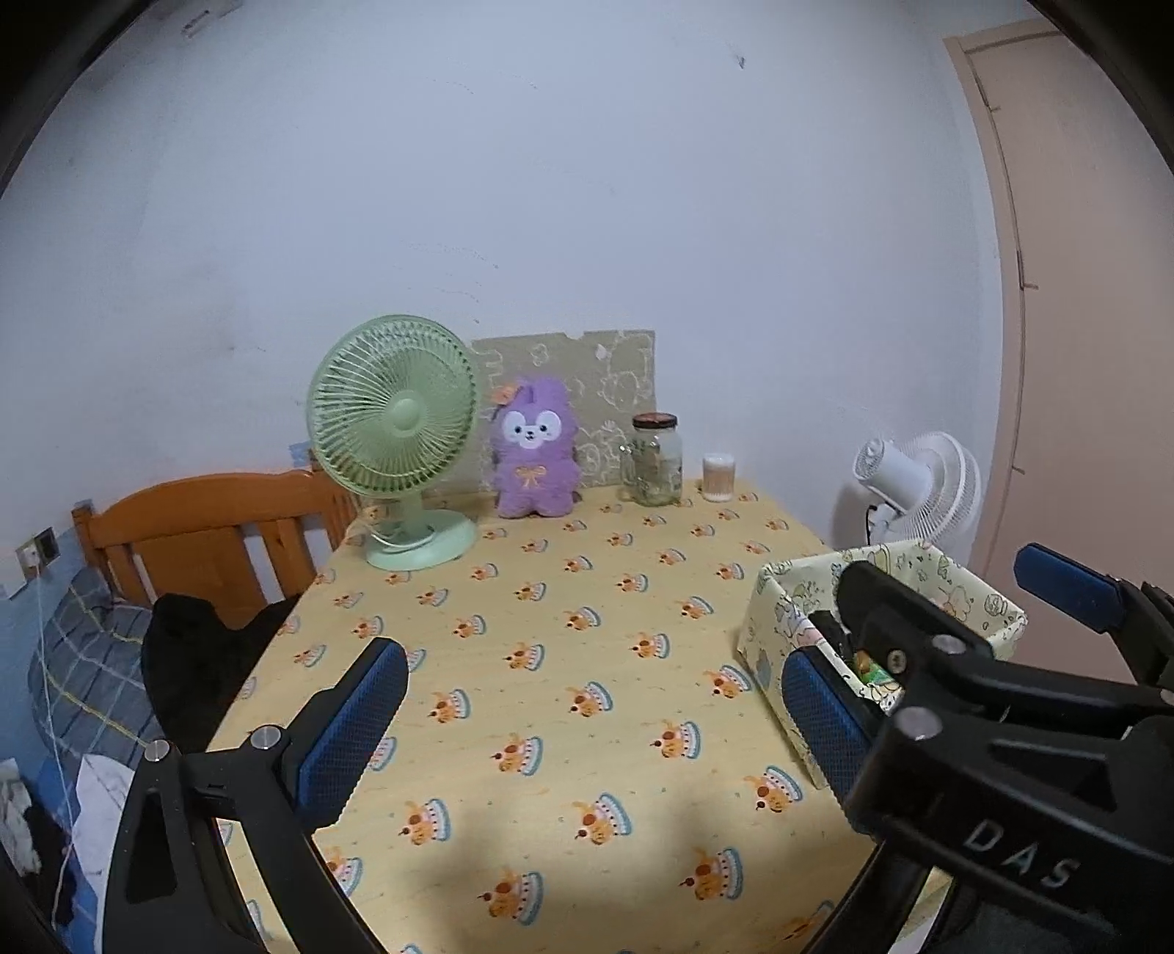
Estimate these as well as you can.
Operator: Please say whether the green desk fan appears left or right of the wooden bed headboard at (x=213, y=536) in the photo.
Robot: right
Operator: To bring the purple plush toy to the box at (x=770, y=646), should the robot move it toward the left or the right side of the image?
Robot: right
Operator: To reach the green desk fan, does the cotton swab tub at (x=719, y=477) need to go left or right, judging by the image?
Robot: left
